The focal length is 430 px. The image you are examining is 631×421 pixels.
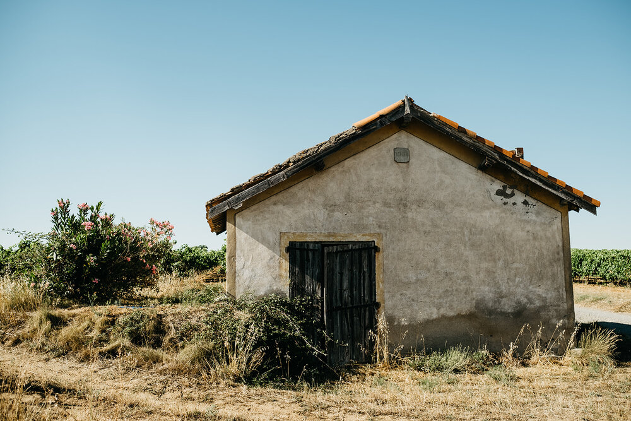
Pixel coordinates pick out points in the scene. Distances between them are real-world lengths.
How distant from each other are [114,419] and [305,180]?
182 inches

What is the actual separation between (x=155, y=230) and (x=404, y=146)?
7.14 meters

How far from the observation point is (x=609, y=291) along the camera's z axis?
20.2 meters

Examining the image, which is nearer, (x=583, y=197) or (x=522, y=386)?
(x=522, y=386)

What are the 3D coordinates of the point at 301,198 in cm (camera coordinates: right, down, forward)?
(-26, -22, 767)

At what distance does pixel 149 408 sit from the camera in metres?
5.13

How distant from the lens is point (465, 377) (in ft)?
22.6

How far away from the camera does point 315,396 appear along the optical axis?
5.89 metres

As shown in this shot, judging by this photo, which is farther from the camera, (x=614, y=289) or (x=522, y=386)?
(x=614, y=289)

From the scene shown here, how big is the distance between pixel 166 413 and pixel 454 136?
6.47m

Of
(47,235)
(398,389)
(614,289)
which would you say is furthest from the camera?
(614,289)

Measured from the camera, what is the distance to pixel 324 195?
7.76 metres

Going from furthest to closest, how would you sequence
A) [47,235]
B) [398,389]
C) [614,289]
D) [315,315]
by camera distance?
[614,289], [47,235], [315,315], [398,389]

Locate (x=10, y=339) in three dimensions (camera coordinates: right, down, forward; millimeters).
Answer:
(-5471, 2308, 7625)

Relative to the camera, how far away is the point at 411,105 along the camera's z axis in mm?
7855

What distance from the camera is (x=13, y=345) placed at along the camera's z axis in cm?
749

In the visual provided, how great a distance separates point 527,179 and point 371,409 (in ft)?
17.5

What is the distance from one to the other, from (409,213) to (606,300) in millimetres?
14343

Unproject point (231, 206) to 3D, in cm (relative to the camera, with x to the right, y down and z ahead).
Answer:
(-142, -6, 715)

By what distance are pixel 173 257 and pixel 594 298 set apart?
59.4 feet

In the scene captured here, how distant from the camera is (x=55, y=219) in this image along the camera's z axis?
33.9 feet

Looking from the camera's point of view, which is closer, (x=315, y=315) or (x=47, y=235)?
(x=315, y=315)

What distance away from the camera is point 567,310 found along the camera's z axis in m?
8.17
